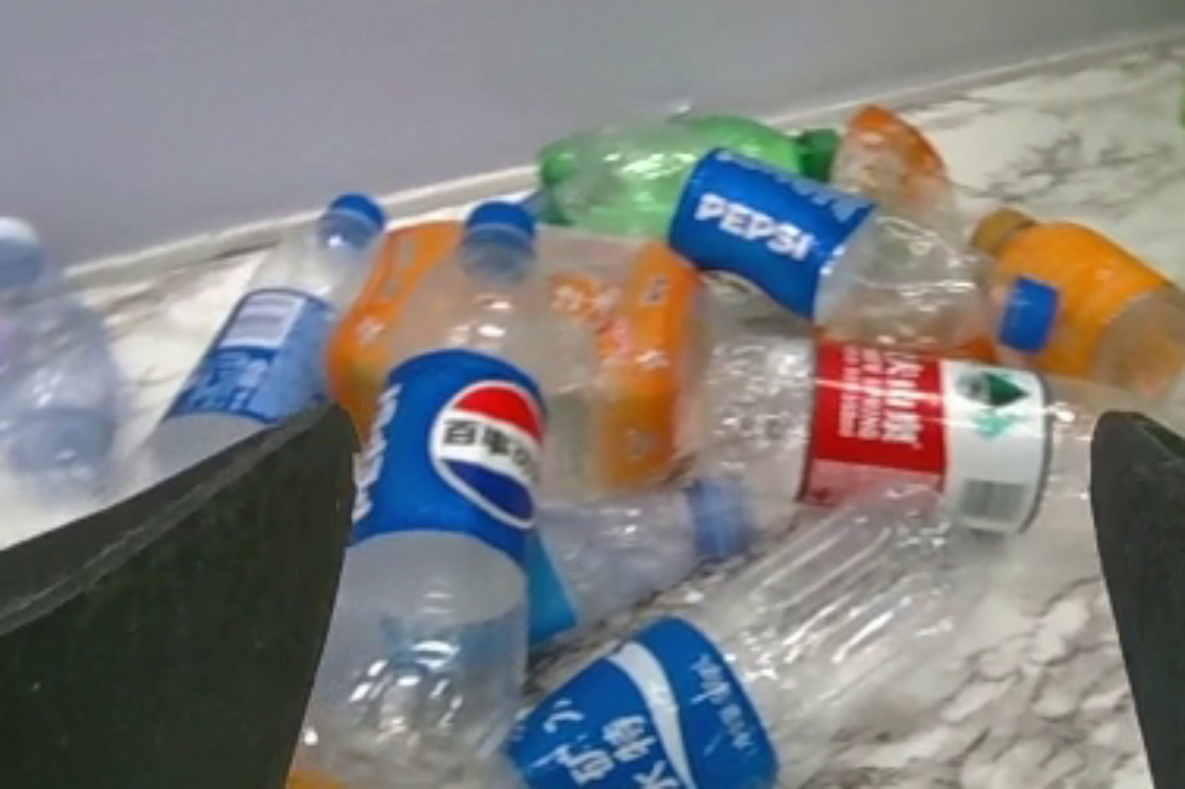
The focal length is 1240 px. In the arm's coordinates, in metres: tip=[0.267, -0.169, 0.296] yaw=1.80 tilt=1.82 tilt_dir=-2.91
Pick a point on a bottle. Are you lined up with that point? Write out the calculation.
Bottle: at (259, 375)
Going straight down, the gripper lands: below the picture
Error right in the picture ≈ -0.200 m
Error up in the picture ≈ 0.274 m
Picture right, in the arm's axes = (cos(yaw), sin(yaw)) = (cos(1.80), sin(1.80)) = (-0.227, 0.974)
Picture up, in the arm's axes = (-sin(yaw), cos(yaw)) = (-0.974, -0.227)
Move = error right × picture right + error up × picture up = -0.200 × (-0.227, 0.974) + 0.274 × (-0.974, -0.227) = (-0.221, -0.257) m
New position = tip + move = (0.267, -0.169) + (-0.221, -0.257) = (0.046, -0.426) m
Length of the move = √((-0.221)² + (-0.257)²) = 0.339 m
Lined up (within 0.02 m)? 0.339 ≥ 0.02, so no
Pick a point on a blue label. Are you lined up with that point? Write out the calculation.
Blue label: at (645, 752)
Going straight down, the gripper lands: below the picture
Error right in the picture ≈ -0.029 m
Error up in the picture ≈ 0.104 m
Picture right, in the arm's axes = (cos(yaw), sin(yaw)) = (cos(1.80), sin(1.80)) = (-0.227, 0.974)
Picture up, in the arm's axes = (-sin(yaw), cos(yaw)) = (-0.974, -0.227)
Move = error right × picture right + error up × picture up = -0.029 × (-0.227, 0.974) + 0.104 × (-0.974, -0.227) = (-0.095, -0.052) m
New position = tip + move = (0.267, -0.169) + (-0.095, -0.052) = (0.172, -0.221) m
Length of the move = √((-0.095)² + (-0.052)²) = 0.108 m
Lined up (within 0.02 m)? 0.108 ≥ 0.02, so no
